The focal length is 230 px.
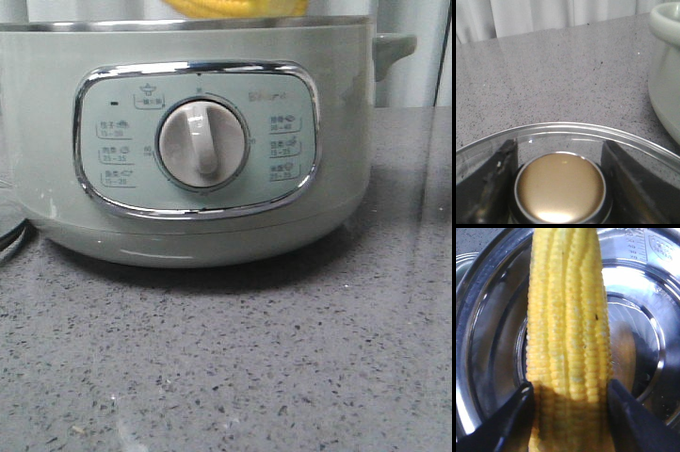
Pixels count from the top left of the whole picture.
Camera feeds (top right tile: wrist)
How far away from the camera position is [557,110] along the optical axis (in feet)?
0.903

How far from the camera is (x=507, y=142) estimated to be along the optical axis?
0.112 m

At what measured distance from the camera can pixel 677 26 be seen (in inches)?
4.66

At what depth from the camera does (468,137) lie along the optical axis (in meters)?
0.246

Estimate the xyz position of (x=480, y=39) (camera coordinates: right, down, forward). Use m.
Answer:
(-0.190, -0.157, 0.492)

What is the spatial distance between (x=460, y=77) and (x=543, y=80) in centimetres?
13.6

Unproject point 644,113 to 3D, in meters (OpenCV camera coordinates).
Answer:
(0.085, 0.001, 0.262)

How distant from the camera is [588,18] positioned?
524mm

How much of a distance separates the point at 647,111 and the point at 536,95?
0.138 m

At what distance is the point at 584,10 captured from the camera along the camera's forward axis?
508mm

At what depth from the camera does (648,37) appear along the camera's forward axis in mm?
444

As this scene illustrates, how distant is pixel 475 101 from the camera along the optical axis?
303 millimetres

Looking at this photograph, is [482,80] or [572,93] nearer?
[572,93]

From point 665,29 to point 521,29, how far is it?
1.404 ft

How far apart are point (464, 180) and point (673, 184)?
16.4cm

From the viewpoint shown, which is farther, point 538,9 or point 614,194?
point 538,9

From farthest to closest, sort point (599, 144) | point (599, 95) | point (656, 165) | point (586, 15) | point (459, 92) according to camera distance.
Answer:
point (586, 15), point (459, 92), point (599, 95), point (599, 144), point (656, 165)
